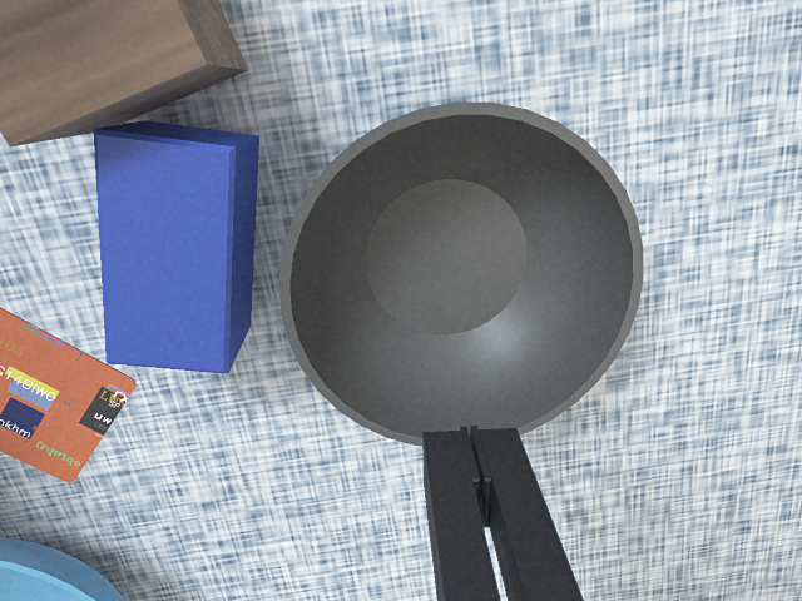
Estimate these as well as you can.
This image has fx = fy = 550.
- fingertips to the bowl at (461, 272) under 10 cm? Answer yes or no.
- Yes
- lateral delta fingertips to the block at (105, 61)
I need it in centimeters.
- Left: 7.7 cm
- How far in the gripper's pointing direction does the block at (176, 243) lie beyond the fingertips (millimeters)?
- 40 mm
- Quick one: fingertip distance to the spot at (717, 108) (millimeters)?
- 140 mm
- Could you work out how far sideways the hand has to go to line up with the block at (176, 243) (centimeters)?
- Left: 7.2 cm
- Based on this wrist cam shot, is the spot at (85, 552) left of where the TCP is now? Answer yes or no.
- Yes
